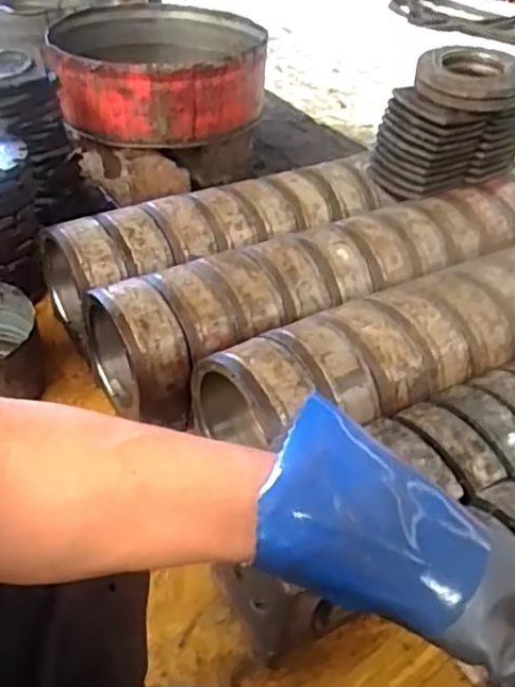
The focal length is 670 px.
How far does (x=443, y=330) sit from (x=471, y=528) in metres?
0.70

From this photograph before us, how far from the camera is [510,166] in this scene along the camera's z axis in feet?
4.61

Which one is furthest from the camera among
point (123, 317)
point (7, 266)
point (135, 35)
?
point (135, 35)

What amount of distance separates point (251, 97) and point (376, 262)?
0.57 m

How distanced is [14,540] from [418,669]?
685 millimetres

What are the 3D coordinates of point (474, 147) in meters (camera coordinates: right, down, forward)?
(0.417, -0.383, 1.313)

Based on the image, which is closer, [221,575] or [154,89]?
[221,575]

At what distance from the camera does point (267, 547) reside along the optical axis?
33.7cm

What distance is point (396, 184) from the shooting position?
53.96 inches

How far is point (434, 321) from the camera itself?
102.0 cm

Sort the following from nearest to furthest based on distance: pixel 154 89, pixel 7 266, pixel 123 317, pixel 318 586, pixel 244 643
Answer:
pixel 318 586 < pixel 244 643 < pixel 123 317 < pixel 7 266 < pixel 154 89

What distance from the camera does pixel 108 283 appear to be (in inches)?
42.69

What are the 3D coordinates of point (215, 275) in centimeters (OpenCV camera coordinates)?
(-7.2, -11.5, 111.1)

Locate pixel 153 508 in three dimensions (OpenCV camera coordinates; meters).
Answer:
(-0.056, 0.087, 0.354)

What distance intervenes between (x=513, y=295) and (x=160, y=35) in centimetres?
114.3

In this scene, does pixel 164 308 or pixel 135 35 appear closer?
pixel 164 308

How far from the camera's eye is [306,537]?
1.102 ft

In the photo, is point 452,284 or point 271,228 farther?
point 271,228

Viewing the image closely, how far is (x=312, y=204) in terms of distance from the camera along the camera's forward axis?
134.8 cm

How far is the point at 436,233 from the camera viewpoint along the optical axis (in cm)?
126.4

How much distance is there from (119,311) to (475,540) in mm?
737

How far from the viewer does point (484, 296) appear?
42.72 inches

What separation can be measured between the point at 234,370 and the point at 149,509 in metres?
0.57
